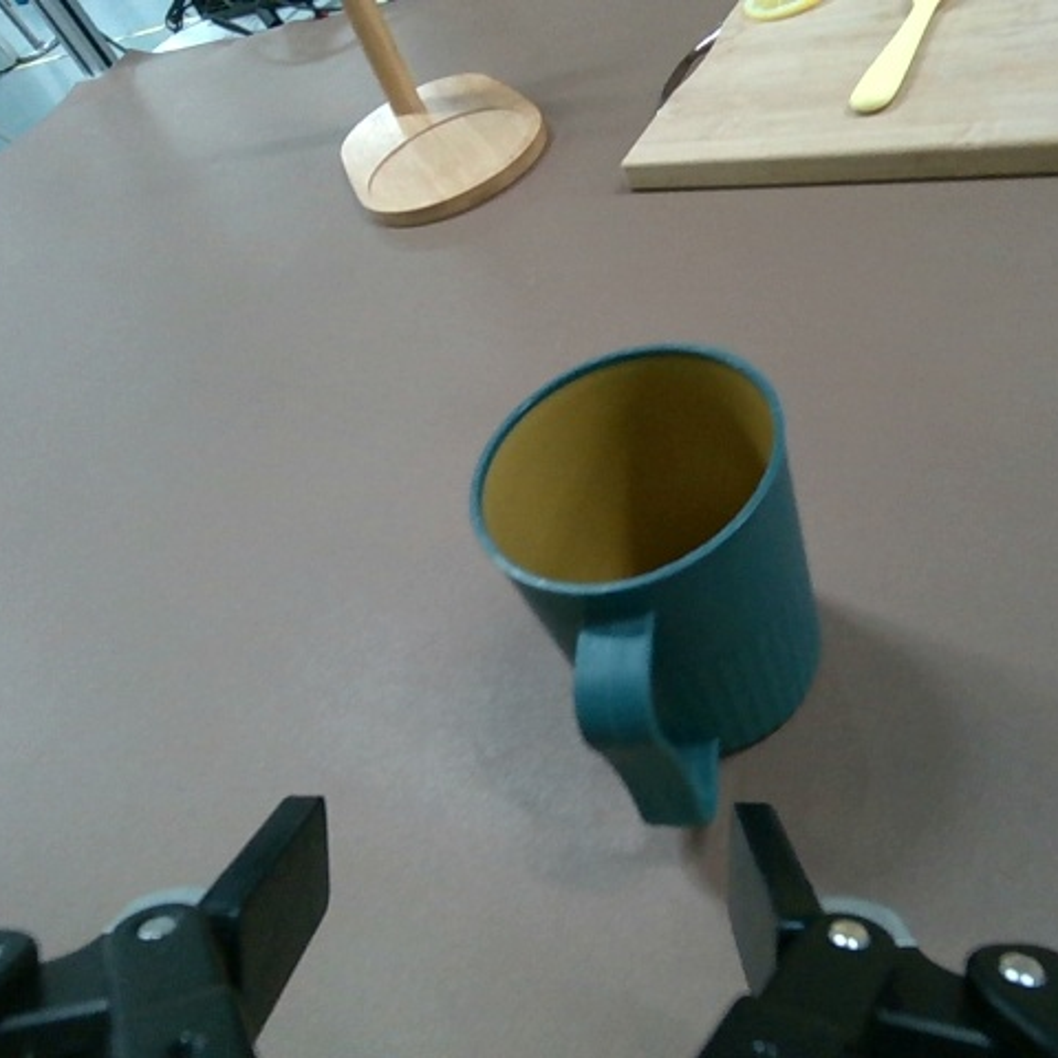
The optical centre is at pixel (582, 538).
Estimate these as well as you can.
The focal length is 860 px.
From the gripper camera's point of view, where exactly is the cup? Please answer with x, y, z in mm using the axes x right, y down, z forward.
(16, -14, 277)
